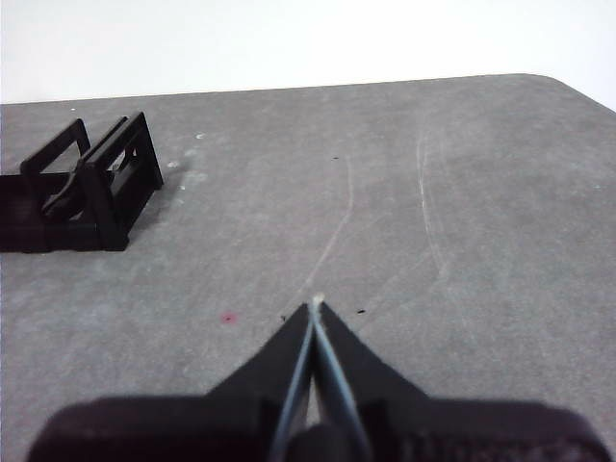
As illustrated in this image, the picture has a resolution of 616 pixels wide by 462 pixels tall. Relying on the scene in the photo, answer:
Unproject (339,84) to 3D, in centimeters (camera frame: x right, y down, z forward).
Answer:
(3.8, -23.7, 70.7)

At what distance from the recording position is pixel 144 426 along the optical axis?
5.2 cm

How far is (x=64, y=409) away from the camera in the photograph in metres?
0.24

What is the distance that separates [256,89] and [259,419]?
706mm

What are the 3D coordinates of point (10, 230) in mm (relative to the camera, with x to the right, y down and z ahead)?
(-244, 1, 347)

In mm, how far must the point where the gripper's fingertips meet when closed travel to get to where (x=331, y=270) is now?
189

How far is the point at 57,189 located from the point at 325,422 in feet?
1.37

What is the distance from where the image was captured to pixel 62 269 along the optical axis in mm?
338

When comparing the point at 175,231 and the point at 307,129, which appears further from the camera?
the point at 307,129

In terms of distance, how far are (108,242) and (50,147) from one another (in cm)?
9.7

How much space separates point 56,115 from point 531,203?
65.0 centimetres

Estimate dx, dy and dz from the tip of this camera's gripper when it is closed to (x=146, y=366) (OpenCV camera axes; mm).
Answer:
(-100, 55, 124)

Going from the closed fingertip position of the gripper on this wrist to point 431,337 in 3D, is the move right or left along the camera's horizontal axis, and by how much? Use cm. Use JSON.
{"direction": "right", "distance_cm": 7.1}

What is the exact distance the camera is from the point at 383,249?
34.0 cm

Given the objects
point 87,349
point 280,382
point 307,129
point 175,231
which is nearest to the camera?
point 280,382

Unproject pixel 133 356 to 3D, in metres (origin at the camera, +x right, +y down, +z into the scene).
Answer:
(-0.110, 0.077, 0.264)

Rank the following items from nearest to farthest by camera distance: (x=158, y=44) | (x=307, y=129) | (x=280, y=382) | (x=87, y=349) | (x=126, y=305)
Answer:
(x=280, y=382), (x=87, y=349), (x=126, y=305), (x=307, y=129), (x=158, y=44)

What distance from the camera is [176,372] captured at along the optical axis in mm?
253

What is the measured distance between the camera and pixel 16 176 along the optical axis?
430 millimetres

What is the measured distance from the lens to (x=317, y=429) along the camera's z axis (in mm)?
99

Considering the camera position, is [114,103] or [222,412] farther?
[114,103]

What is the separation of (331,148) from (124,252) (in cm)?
25.6

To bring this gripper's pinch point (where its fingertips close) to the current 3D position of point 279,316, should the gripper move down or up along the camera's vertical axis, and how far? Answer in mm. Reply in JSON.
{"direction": "down", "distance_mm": 31}

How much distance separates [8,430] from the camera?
22.6 centimetres

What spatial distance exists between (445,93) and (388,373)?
63.0 cm

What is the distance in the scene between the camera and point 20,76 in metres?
0.69

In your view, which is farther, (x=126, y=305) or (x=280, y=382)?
(x=126, y=305)
